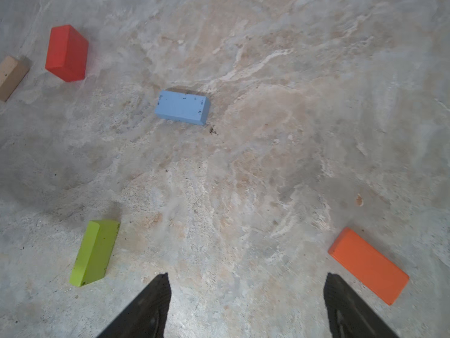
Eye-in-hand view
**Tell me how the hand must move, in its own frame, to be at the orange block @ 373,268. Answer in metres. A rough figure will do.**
right 0.12 metres, down 0.07 metres and forward 0.06 metres

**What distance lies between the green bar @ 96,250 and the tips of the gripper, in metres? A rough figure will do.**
0.20 metres

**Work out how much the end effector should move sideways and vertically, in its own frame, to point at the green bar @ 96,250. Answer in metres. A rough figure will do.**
left 0.16 metres and down 0.08 metres

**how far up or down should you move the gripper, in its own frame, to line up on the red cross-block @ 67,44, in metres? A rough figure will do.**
up 0.10 metres

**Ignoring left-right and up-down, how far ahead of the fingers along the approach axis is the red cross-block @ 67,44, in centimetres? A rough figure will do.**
25 centimetres

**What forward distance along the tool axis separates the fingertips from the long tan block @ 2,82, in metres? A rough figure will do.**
0.26 metres

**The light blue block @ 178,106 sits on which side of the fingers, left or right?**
left

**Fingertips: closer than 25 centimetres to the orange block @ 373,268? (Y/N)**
Y

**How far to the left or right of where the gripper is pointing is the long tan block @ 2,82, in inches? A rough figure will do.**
left 14 inches

